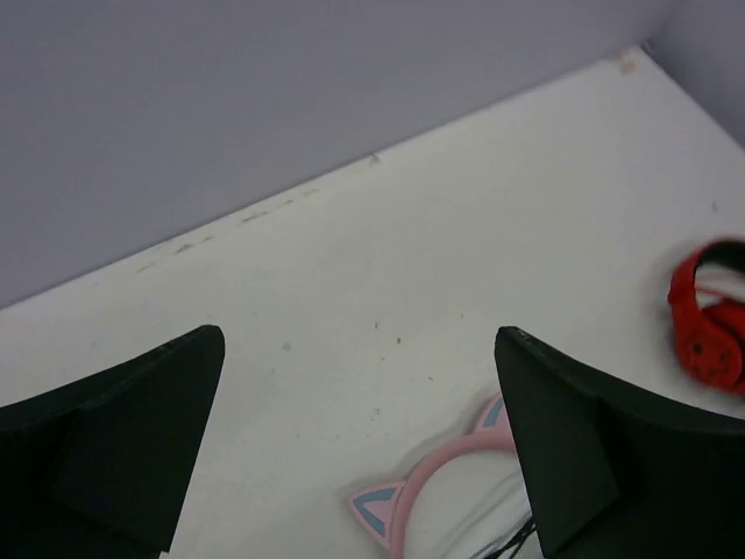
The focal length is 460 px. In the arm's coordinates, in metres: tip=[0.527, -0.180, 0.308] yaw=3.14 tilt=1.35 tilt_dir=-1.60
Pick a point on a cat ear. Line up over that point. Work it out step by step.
Cat ear: pixel (374, 506)
Spot straight below the gripper: (334, 449)
Gap right in the image ≈ 0.036 m
Gap up in the image ≈ -0.047 m
Image right, in the arm's axes = (cos(yaw), sin(yaw)) = (cos(3.14), sin(3.14)) = (-1.000, 0.002)
Image up, in the arm's axes = (-sin(yaw), cos(yaw)) = (-0.002, -1.000)
Move = gap right * image right + gap up * image up = 0.036 * (-1.000, 0.002) + (-0.047) * (-0.002, -1.000) = (-0.036, 0.047) m
New position = tip + move = (0.527, -0.180) + (-0.036, 0.047) = (0.491, -0.133) m
Distance to move = sqrt((-0.036)^2 + 0.047^2) = 0.059 m
Lined up already (within 0.02 m)? 0.059 >= 0.02, so no
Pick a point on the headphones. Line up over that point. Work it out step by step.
Headphones: pixel (710, 332)
Spot straight below the gripper: (334, 449)
Gap right in the image ≈ 0.355 m
Gap up in the image ≈ 0.100 m
Image right, in the arm's axes = (cos(yaw), sin(yaw)) = (cos(3.14), sin(3.14)) = (-1.000, 0.002)
Image up, in the arm's axes = (-sin(yaw), cos(yaw)) = (-0.002, -1.000)
Move = gap right * image right + gap up * image up = 0.355 * (-1.000, 0.002) + 0.100 * (-0.002, -1.000) = (-0.355, -0.099) m
New position = tip + move = (0.527, -0.180) + (-0.355, -0.099) = (0.172, -0.279) m
Distance to move = sqrt((-0.355)^2 + (-0.099)^2) = 0.369 m
Lined up already (within 0.02 m)? 0.369 >= 0.02, so no
